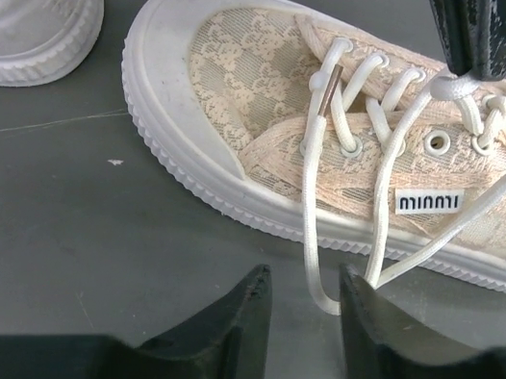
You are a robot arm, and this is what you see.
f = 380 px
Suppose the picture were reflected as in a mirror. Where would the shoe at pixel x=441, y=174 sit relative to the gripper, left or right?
left

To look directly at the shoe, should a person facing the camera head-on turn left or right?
left

